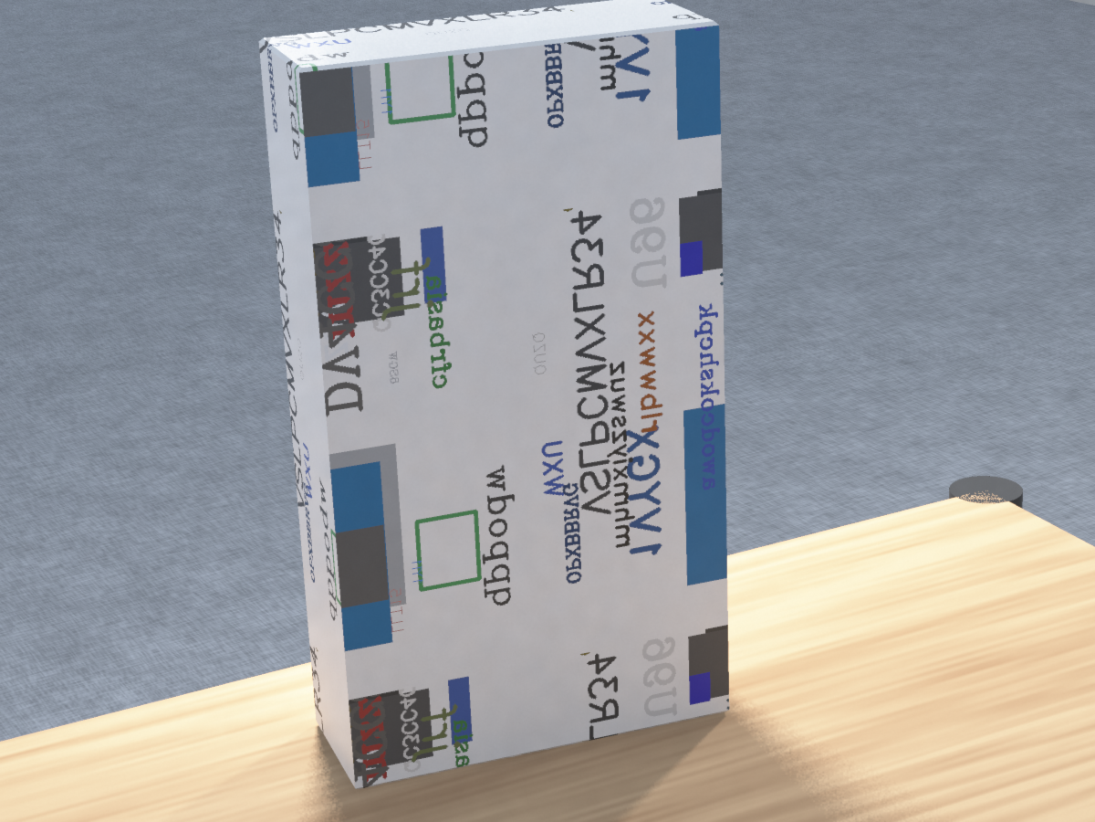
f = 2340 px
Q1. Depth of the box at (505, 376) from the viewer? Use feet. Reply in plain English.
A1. 1.7 feet.

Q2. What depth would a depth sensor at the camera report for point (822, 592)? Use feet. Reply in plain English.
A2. Roughly 2.0 feet from the viewpoint.

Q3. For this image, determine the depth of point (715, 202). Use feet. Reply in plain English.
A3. 1.7 feet or so.

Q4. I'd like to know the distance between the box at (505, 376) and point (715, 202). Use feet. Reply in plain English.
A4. Straight line: 0.2 feet.

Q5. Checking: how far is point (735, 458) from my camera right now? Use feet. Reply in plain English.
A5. The depth is 7.4 feet.

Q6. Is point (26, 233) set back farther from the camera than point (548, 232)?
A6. Yes

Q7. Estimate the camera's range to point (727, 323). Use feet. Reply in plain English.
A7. 8.7 feet or so.

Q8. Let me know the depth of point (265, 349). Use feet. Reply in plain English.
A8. I'd say 8.6 feet.

